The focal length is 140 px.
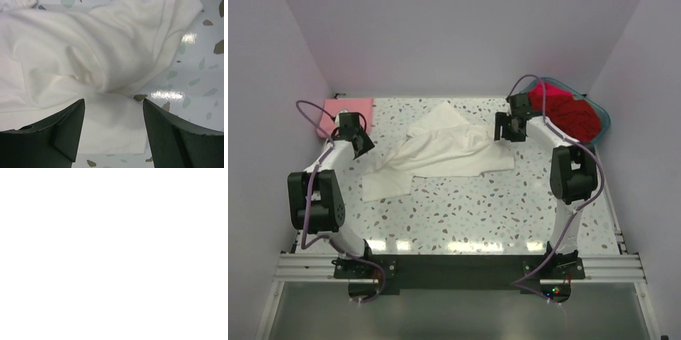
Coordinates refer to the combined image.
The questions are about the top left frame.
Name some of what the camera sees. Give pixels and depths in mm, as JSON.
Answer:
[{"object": "speckled table", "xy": [196, 80], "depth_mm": 179}, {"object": "rumpled white t-shirt", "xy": [88, 59], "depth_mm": 173}]

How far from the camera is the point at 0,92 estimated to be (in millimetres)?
240

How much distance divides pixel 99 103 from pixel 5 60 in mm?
149

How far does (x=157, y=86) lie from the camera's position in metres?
0.190

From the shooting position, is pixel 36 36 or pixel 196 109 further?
pixel 196 109

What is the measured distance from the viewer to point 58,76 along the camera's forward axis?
0.183 m

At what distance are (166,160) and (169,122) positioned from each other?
2.4 centimetres

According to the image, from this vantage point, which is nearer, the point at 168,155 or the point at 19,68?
the point at 168,155

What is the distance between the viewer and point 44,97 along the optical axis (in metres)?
0.192

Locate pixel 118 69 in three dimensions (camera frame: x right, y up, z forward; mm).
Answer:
(4, 21, 169)

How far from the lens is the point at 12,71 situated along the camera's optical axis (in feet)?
0.657

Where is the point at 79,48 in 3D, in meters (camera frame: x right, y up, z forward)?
(-0.043, 0.046, 0.169)

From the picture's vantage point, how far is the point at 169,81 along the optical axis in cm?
18.5

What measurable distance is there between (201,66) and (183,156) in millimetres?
146

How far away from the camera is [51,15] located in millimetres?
162

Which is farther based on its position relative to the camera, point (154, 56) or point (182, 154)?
point (154, 56)

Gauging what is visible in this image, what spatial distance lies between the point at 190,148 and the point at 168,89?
0.457 feet

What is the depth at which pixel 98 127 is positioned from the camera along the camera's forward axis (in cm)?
22.5
